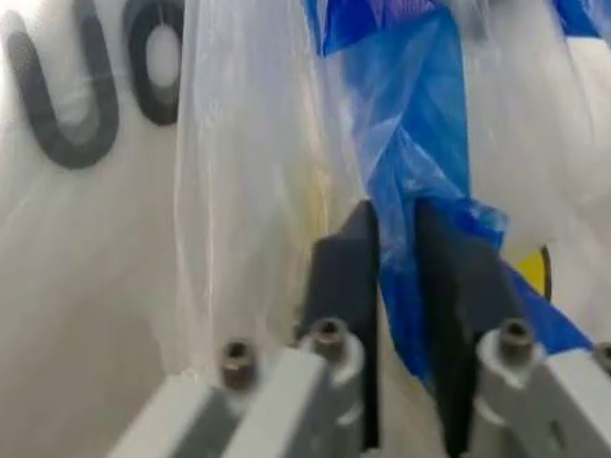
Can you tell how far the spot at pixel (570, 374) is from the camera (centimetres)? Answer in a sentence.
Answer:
The estimated depth of the spot at pixel (570, 374) from the camera is 6.9 centimetres.
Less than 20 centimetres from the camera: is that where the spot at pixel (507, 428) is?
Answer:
yes
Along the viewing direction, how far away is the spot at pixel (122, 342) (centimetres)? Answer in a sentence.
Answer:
The estimated depth of the spot at pixel (122, 342) from the camera is 15.0 centimetres.
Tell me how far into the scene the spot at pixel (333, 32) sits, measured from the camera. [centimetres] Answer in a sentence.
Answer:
From the viewpoint of this photo, the spot at pixel (333, 32) is 14.0 centimetres away.
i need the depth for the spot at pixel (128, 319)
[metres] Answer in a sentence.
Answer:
Looking through the camera, the spot at pixel (128, 319) is about 0.150 metres away.
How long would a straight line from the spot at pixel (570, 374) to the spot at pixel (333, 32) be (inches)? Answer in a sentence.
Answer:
Measured point to point, the spot at pixel (570, 374) and the spot at pixel (333, 32) are 4.0 inches apart.
